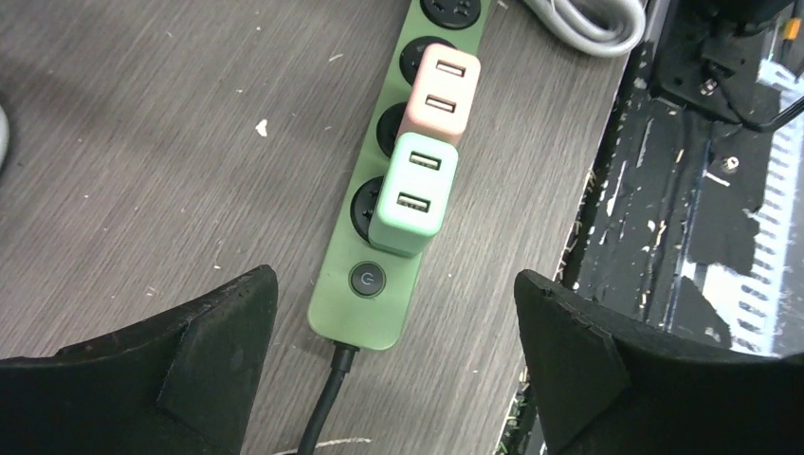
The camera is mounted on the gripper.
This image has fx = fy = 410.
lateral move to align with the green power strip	0.5 inches left.
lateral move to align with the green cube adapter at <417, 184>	0.3 inches right.
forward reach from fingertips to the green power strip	1.0 inches.
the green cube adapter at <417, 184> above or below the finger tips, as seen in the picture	Above.
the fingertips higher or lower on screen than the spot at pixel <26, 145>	Lower.
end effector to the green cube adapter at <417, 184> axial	1.2 inches.
